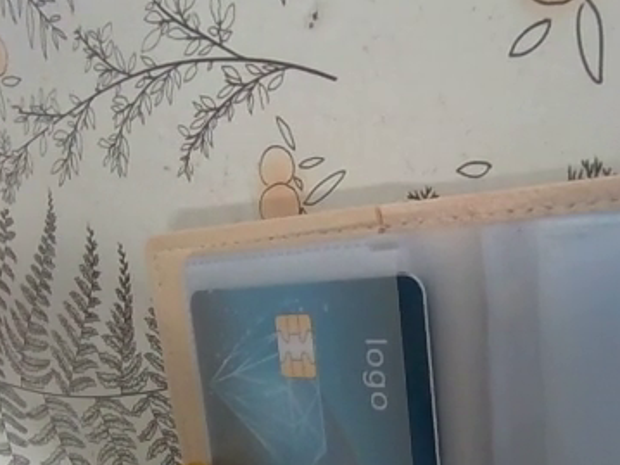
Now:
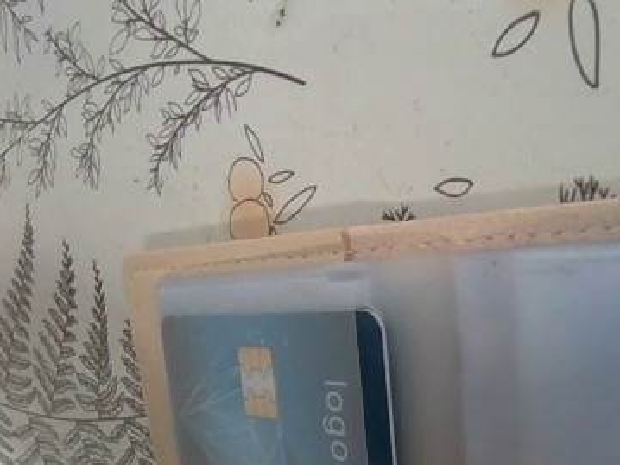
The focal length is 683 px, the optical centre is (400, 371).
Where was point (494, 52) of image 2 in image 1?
[511, 53]
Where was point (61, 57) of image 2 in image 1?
[90, 54]
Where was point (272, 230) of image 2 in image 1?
[301, 211]
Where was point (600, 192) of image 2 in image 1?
[603, 171]
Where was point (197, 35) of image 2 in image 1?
[231, 35]
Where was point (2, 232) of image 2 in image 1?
[22, 220]
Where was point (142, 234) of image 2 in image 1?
[171, 217]
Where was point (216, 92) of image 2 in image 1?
[249, 87]
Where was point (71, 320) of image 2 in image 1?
[94, 301]
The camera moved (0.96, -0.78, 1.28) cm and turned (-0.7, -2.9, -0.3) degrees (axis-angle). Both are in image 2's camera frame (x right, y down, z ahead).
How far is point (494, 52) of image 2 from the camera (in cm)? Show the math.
Match in image 1: (511, 53)
Lens distortion: small
Corrected for the turn = (511, 53) rotated by (0.7, 2.9, 0.3) degrees = (549, 40)
Parallax in x = 549 - 494 = 55 px
Pixels from centre = 549 - 400 = 149 px
Depth = (focal length · move right - pixels from centre · move ahead) / parallax = (683 · 0.96 - 149 · 1.28) / 55 = (655.68 - 190.72) / 55 = 464.96 / 55 = 8.5 cm
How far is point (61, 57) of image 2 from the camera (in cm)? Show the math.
Match in image 1: (90, 54)
Lens distortion: small
Corrected for the turn = (90, 54) rotated by (0.7, 2.9, 0.3) degrees = (131, 49)
Parallax in x = 131 - 61 = 70 px
Pixels from centre = 131 - 400 = -269 px
Depth = (focal length · move right - pixels from centre · move ahead) / parallax = (683 · 0.96 - (-269) · 1.28) / 70 = (655.68 - (-344.32)) / 70 = 1000 / 70 = 14.3 cm
